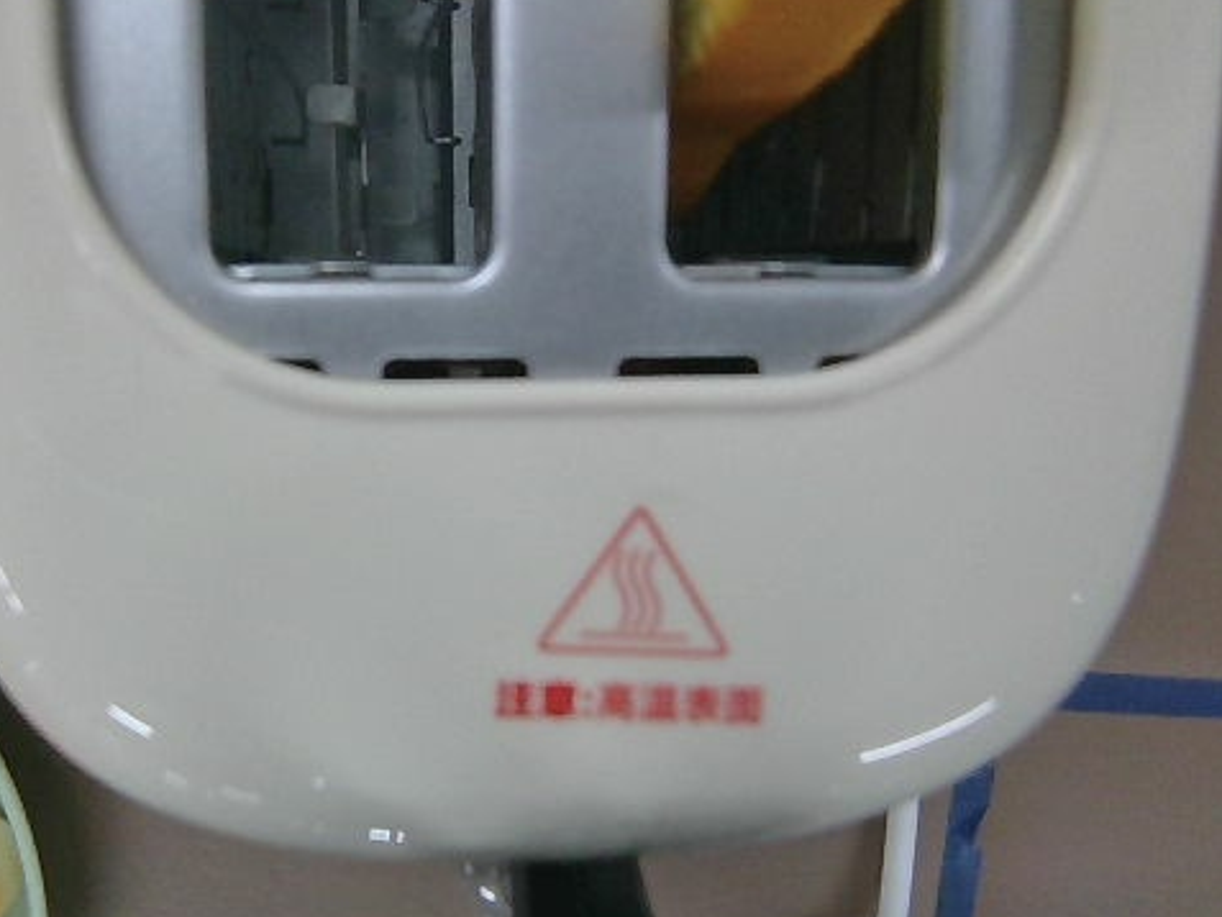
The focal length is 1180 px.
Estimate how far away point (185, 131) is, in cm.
10.6
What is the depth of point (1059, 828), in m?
0.287
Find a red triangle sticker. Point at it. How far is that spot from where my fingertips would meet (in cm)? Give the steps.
Where the fingertips would meet: pixel (569, 893), depth ≈ 16.0 cm
Red triangle sticker: pixel (636, 603), depth ≈ 11.1 cm
Ahead = object depth - fingertip depth = 11.1 - 16.0 = -4.9 cm
Right of the fingertips ≈ 0.3 cm
Down from the fingertips ≈ -4.5 cm
Straight-line distance = √(ahead² + right² + down²) = √((-4.9)² + 0.3² + (-4.5)²) = 6.7 cm
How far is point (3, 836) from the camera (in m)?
0.248
